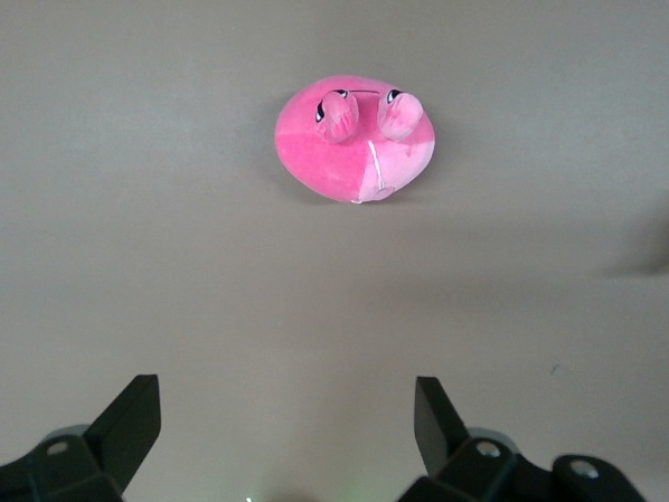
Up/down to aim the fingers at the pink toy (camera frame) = Up
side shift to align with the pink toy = Right 5.2 cm
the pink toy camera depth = 46.4 cm
